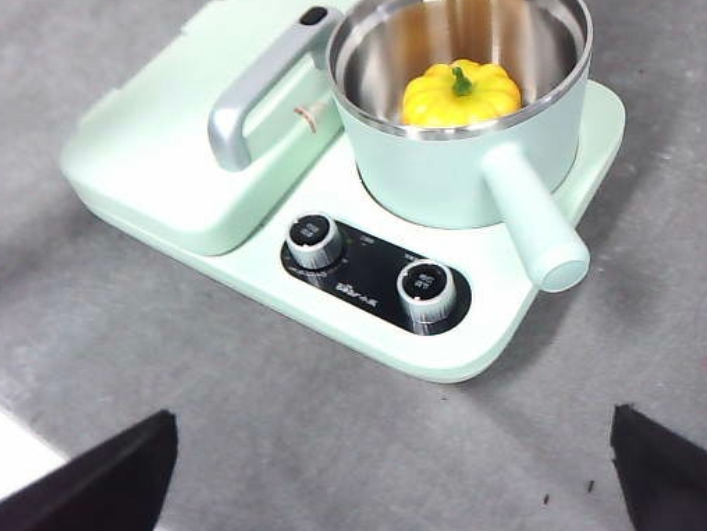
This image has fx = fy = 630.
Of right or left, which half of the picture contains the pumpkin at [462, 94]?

right

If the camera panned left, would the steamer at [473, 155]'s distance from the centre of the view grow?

yes

